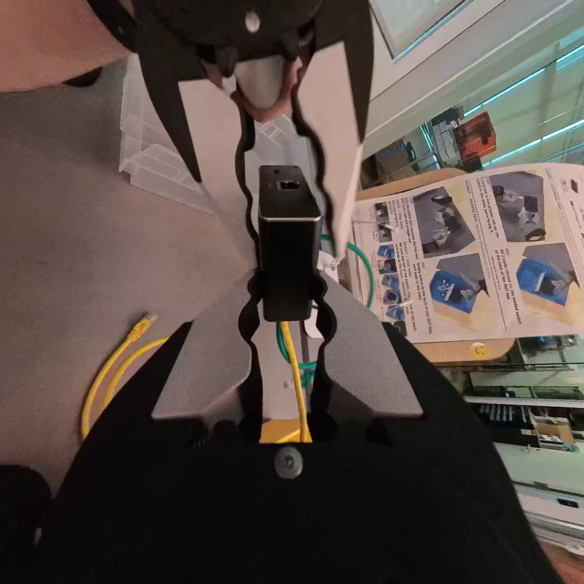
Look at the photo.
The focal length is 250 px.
the spot at pixel (564,383) camera distance - 174.6 in
extra depth of the spot at pixel (513,197) over the spot at pixel (269,570) - 14.4 in
farther of the spot at pixel (378,161) and the spot at pixel (251,282) - the spot at pixel (378,161)
distance from the spot at pixel (564,383) to the spot at pixel (211,87) - 268.6 in
depth of the spot at pixel (211,87) - 4.3 in
the spot at pixel (523,188) z-depth - 15.9 in
line length the spot at pixel (523,188) to the spot at pixel (269,570) - 22.6 in
